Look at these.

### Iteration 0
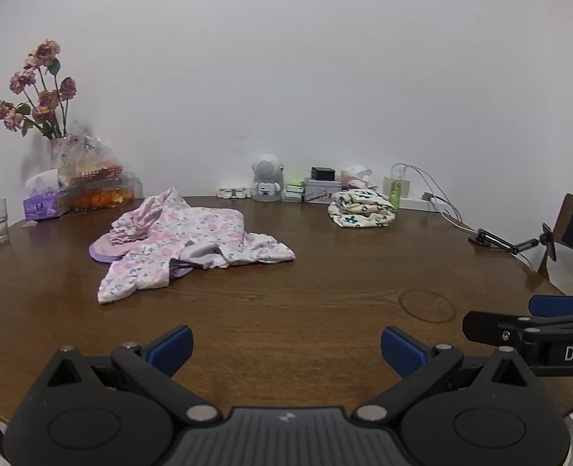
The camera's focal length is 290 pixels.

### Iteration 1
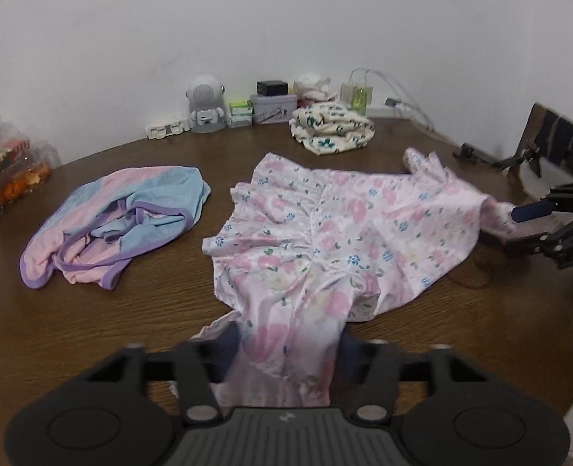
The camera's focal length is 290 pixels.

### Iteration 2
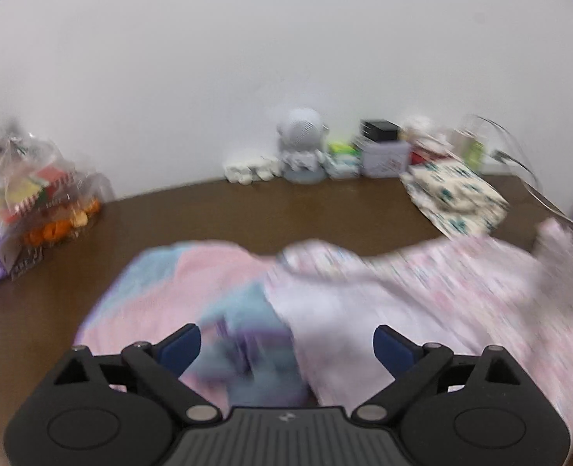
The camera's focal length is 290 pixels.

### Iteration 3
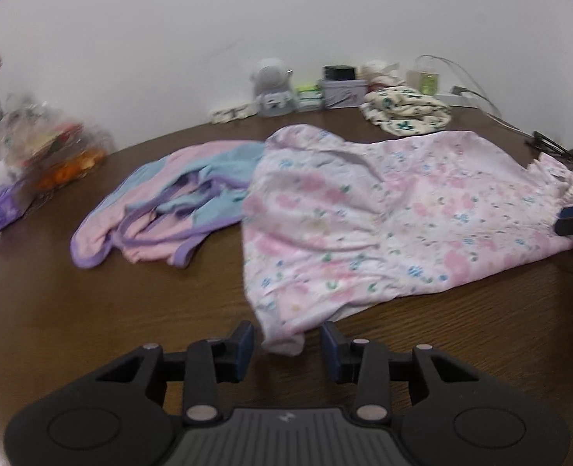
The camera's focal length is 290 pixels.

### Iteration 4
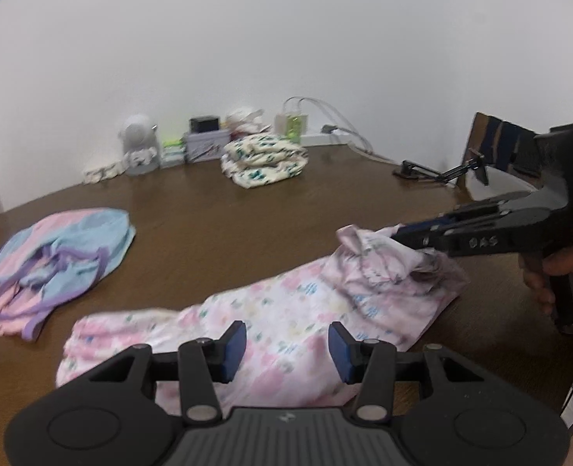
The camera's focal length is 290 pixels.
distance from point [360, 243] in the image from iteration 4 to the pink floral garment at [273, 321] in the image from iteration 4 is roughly 9.3 cm
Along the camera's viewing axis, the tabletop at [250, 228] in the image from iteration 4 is 35.9 cm out.
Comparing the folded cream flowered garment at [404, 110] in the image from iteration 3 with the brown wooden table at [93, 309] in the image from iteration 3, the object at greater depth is the folded cream flowered garment.
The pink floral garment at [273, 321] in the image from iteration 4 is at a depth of 20.2 cm.
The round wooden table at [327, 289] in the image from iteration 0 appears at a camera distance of 35.0 cm.
